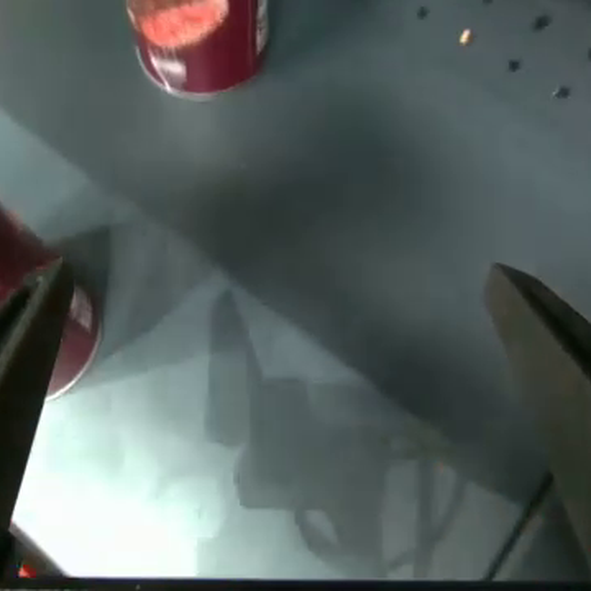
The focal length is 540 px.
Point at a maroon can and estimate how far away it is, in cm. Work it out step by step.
Position in the image: (201, 35)
Endpoints: (138, 49), (261, 49)
Span in the image = 261 - 138 = 123 px
Real span ≈ 5.9 cm
Distance = focal length · real span / span in the image = 540 · 5.9 / 123 = 25.9 cm
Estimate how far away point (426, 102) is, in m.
0.263
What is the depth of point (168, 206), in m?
0.268
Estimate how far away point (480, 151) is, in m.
0.253
